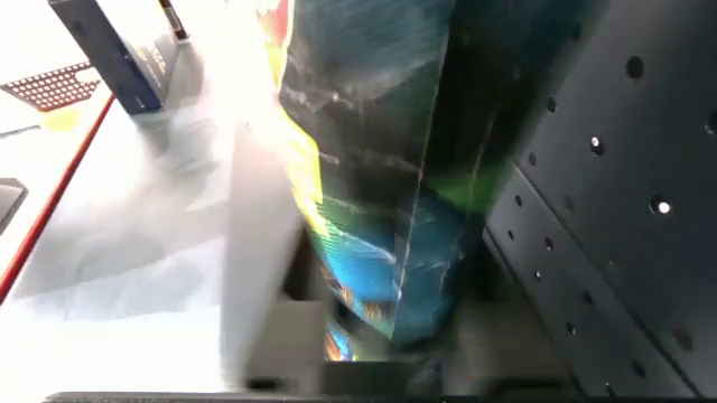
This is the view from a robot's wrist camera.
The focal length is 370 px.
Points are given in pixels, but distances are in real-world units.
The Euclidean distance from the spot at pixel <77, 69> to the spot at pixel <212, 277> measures 658 millimeters.
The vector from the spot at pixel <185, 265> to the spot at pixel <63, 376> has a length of 76 millimeters.
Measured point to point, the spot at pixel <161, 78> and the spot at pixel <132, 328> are 276 millimeters apart.
